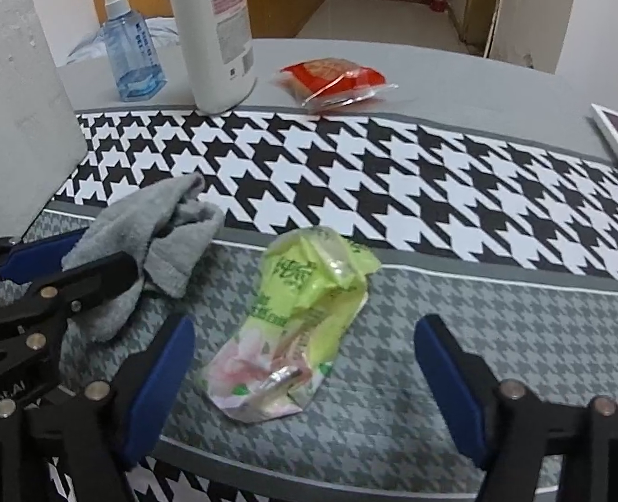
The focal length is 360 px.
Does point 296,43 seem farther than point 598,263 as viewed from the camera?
Yes

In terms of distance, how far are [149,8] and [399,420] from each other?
1557 mm

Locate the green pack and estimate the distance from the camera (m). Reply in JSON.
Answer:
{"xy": [297, 322], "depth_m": 0.119}

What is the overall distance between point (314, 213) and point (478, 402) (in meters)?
0.138

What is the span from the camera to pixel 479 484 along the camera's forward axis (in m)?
0.106

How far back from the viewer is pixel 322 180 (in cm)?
20.8

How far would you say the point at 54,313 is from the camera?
10.2 cm

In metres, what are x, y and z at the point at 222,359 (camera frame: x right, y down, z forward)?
(-0.029, 0.037, 0.113)

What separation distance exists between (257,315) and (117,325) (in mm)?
74

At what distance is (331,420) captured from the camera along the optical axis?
12.9 centimetres

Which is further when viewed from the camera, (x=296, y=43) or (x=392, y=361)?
(x=296, y=43)

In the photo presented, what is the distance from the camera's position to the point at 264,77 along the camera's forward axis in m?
0.294

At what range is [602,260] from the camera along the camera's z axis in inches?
6.34

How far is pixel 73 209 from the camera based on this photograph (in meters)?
0.206

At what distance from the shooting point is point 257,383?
4.49 inches

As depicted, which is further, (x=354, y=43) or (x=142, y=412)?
(x=354, y=43)

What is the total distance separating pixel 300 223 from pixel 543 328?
138 millimetres

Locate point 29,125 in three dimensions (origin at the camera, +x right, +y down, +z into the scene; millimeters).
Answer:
(-192, -82, 175)
